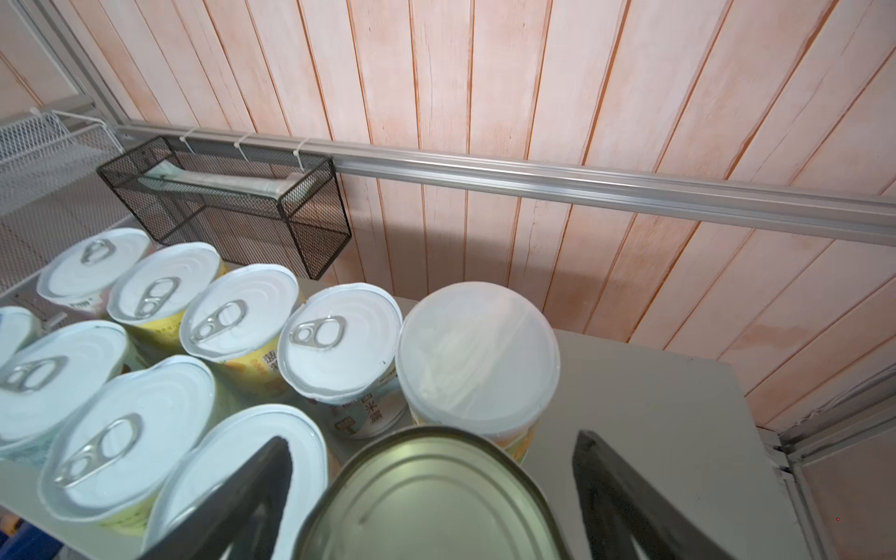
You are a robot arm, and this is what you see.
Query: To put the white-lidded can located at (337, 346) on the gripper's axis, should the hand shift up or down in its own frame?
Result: Move down.
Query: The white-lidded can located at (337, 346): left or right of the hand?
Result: It's left for the white-lidded can located at (337, 346).
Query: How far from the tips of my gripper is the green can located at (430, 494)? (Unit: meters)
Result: approx 0.011 meters
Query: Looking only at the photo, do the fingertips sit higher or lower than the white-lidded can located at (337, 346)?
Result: The fingertips are lower in the photo.
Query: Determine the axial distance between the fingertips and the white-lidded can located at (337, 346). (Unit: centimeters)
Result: 8.5 centimeters.
